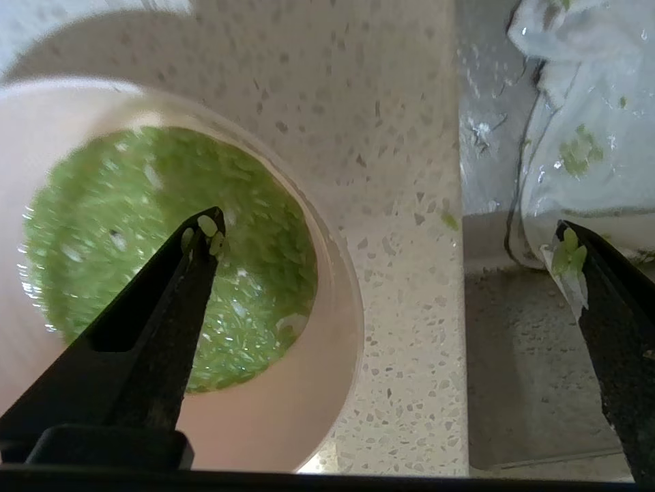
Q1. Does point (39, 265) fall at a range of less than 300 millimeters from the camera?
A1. Yes

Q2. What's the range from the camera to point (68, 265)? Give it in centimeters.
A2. 15.3 centimeters or so.

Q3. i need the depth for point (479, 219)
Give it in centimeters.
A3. Around 39.4 centimeters.

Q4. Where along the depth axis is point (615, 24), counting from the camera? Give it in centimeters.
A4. The camera is 32.2 centimeters from point (615, 24).

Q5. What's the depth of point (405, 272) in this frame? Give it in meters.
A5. I'd say 0.165 meters.

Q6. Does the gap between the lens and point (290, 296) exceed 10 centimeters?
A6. Yes

